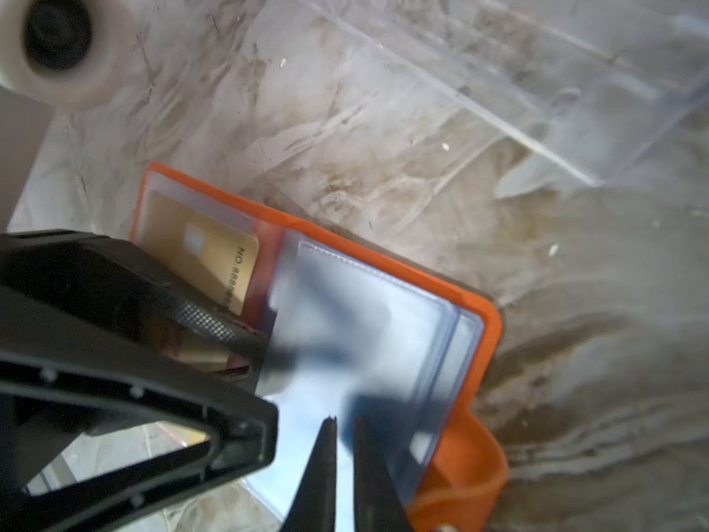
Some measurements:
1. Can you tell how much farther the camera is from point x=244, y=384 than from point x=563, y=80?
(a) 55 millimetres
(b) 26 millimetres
(b) 26 millimetres
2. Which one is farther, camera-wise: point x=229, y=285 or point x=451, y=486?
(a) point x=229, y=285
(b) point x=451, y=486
(a) point x=229, y=285
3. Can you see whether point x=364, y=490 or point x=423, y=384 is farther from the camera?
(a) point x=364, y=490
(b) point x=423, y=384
(b) point x=423, y=384
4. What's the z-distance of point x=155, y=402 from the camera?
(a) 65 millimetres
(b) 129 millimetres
(a) 65 millimetres
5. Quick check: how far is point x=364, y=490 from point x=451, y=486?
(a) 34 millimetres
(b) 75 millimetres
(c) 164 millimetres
(a) 34 millimetres
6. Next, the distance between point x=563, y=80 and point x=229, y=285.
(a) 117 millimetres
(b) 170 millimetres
(a) 117 millimetres
